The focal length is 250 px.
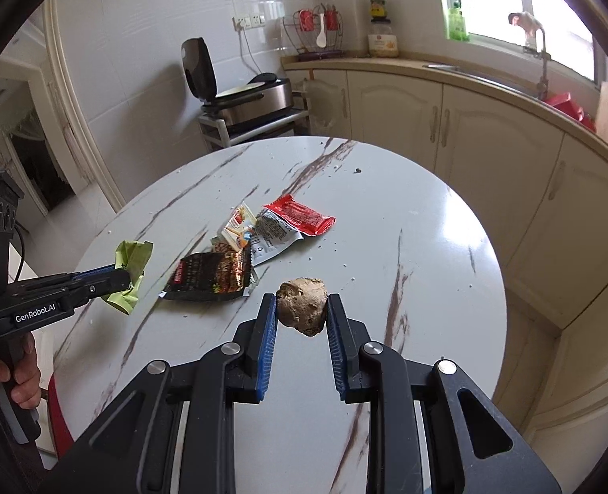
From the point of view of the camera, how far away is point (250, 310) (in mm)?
195

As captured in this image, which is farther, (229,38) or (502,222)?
(229,38)

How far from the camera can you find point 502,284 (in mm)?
167

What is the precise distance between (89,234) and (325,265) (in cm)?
217.7

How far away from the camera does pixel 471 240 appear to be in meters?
0.207

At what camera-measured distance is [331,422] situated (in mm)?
127

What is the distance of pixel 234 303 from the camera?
202mm

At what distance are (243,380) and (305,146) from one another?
39.1 centimetres

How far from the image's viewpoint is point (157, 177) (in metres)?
0.949

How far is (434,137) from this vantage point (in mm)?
714

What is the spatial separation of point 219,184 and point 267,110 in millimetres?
658

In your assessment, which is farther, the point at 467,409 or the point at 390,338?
the point at 390,338

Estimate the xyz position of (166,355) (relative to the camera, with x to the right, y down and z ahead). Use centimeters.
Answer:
(-11.6, 9.3, 17.0)

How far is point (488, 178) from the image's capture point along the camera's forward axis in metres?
0.628

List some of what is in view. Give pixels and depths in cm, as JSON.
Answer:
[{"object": "white printed wrapper", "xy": [273, 234], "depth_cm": 24.5}, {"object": "red wrapper", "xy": [299, 215], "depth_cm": 25.5}, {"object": "dark snack wrapper", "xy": [211, 276], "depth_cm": 21.0}, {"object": "small yellow-and-white packet", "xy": [237, 225], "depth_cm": 23.1}]

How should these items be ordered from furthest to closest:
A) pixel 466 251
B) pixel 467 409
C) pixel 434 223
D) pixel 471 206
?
1. pixel 471 206
2. pixel 434 223
3. pixel 466 251
4. pixel 467 409

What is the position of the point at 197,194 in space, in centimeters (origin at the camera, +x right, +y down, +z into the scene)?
(-16.1, -7.8, 34.0)

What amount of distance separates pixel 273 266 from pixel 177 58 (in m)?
1.056
